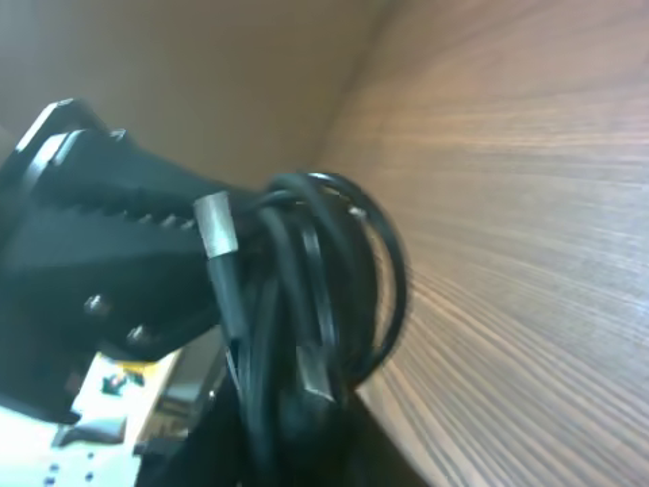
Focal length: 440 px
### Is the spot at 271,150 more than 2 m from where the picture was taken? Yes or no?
No.

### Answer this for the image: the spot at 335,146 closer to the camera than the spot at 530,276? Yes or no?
No.

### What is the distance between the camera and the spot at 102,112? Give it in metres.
0.772

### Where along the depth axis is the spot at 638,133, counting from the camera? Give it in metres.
0.284

